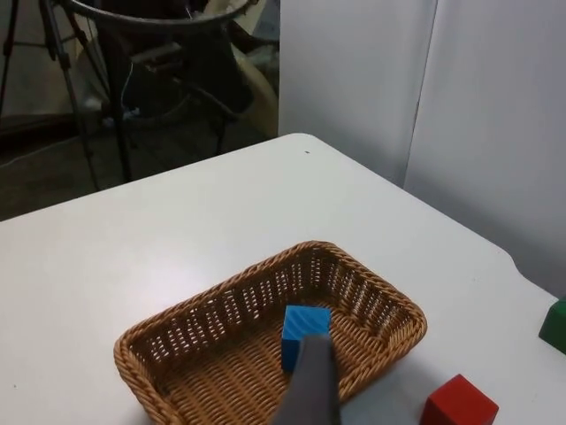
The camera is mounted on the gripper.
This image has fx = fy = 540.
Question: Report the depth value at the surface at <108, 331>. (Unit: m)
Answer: The depth is 0.641 m.

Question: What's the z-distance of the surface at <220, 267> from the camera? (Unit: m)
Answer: Looks like 0.741 m.

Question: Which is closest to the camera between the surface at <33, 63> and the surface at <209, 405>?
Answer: Pretty sure it's the surface at <209, 405>.

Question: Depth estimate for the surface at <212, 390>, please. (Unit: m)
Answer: Close to 0.568 m.

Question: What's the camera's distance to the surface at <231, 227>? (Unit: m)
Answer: Looks like 0.818 m.

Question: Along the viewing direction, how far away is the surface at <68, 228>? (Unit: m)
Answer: 0.802 m or so.

